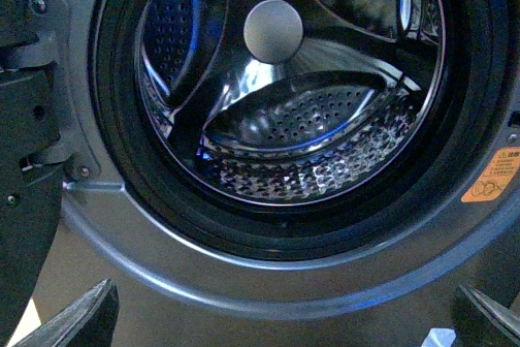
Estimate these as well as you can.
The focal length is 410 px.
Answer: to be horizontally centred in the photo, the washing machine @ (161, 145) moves right.
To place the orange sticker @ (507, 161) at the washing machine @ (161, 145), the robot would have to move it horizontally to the left in the image.
